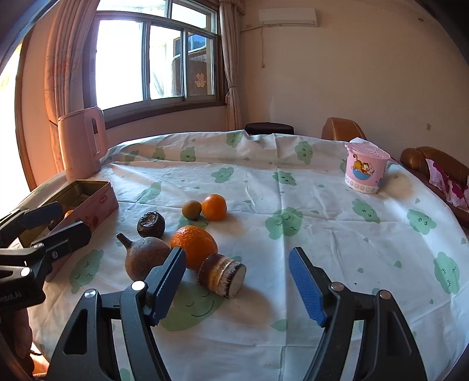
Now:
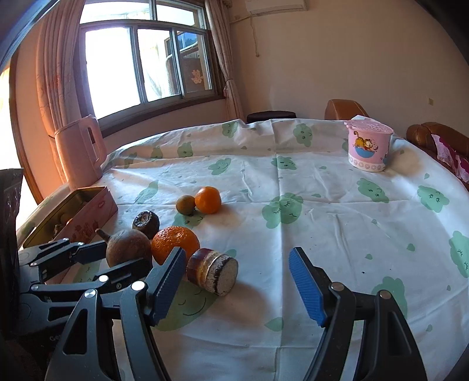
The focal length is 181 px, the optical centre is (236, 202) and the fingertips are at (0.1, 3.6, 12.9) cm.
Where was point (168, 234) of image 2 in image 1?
[186, 238]
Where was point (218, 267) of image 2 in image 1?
[231, 272]
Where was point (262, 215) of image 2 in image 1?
[266, 226]
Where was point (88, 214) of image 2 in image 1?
[88, 208]
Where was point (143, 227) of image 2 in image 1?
[150, 228]
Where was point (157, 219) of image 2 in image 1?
[163, 220]
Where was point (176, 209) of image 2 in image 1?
[182, 212]
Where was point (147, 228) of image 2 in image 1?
[154, 230]
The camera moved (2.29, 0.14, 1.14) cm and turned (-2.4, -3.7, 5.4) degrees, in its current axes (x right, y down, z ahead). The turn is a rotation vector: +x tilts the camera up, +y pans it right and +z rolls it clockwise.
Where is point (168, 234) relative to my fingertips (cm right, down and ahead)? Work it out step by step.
Same point in image 1: (186, 238)
Lens distortion: too large to triangulate
Depth ≈ 15.5 cm
Right of the camera ≈ -6.2 cm
Down from the camera ≈ 3.0 cm
From the fingertips = (right, down, depth) - fingertips = (-6.2, 3.0, 15.5) - (0.1, 3.6, 12.9) = (-6.3, -0.6, 2.6) cm
Would the fingertips close on that exact spot? no
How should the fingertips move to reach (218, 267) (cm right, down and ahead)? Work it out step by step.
Same point in image 1: (231, 272)
Lens distortion: small
With the camera's turn undone = (231, 272) rotated by (2.4, 3.7, -5.4) degrees = (249, 263)
Disparity in x = 249 - 218 = 31 px
Pixels from centre = 249 - 236 = 13 px
Depth = (focal length * move right - pixels from centre * move ahead) / disparity = (181 * 2.29 - 13 * 1.14) / 31 = (414.49 - 14.82) / 31 = 399.67 / 31 = 12.9 cm
Right of the camera ≈ -1.4 cm
Down from the camera ≈ 4.9 cm
From the fingertips = (right, down, depth) - fingertips = (-1.4, 4.9, 12.9) - (0.1, 3.6, 12.9) = (-1.5, 1.3, 0.0) cm
Would the fingertips close on that exact spot? maybe
